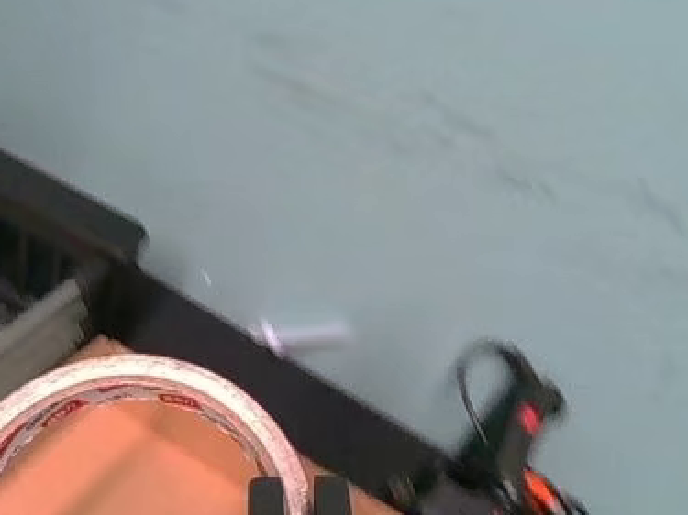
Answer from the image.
The range from the camera to pixel (x=167, y=270) is 48.6 cm.
The range from the camera to pixel (x=532, y=2) is 33.0 cm.
The range from the camera to pixel (x=224, y=497) is 35.7 cm.
The range from the camera to pixel (x=399, y=125) is 37.8 cm.
The range from the camera to pixel (x=2, y=270) is 39.6 cm.
The range from the camera to pixel (x=83, y=197) is 37.6 cm.
